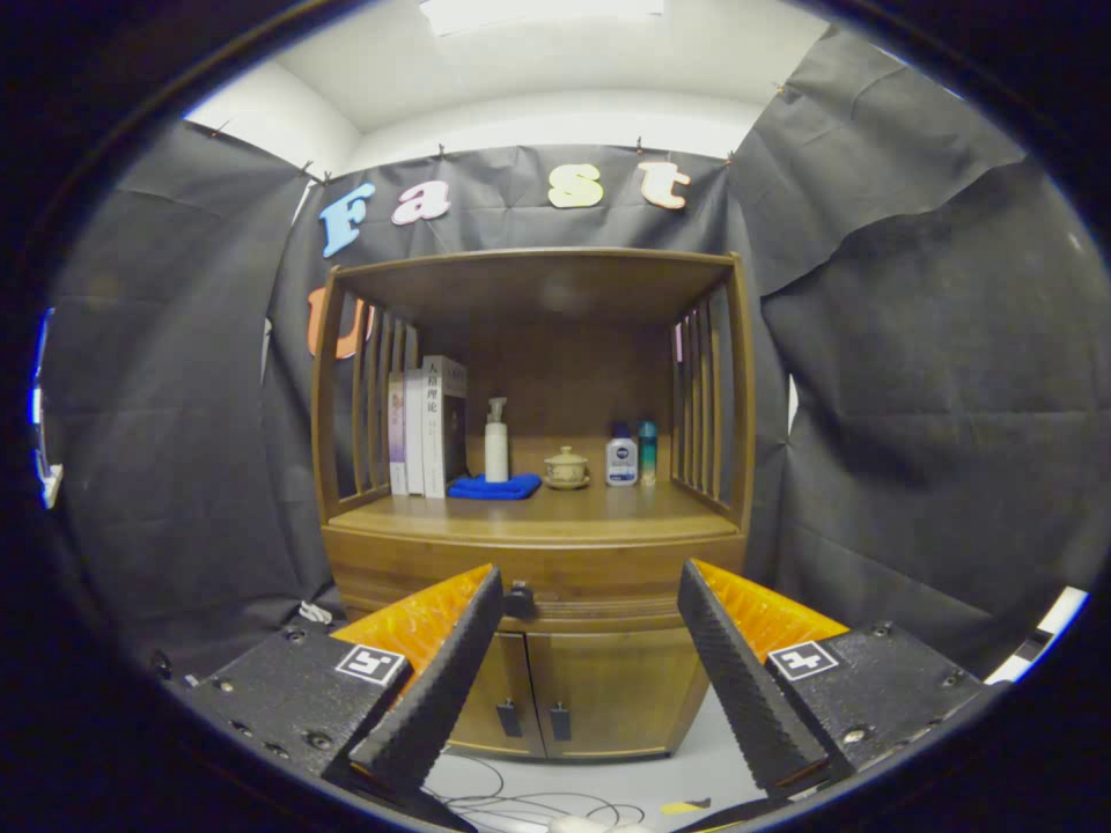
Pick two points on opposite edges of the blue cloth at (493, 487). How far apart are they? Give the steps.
Actual size ≈ 15.9 cm
Edges: (451, 487), (538, 487)
Apparent size = 538 − 451 = 87 px
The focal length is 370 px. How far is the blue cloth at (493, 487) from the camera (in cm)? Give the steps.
Distance from the camera = focal length × actual size / apparent size = 370 × 15.9 / 87 = 67.6 cm
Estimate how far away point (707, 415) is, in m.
0.571
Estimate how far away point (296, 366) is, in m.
0.971
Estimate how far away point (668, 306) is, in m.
0.640
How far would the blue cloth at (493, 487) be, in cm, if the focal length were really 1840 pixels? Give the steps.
Distance from the camera = focal length × actual size / apparent size = 1840 × 15.9 / 87 = 336.3 cm
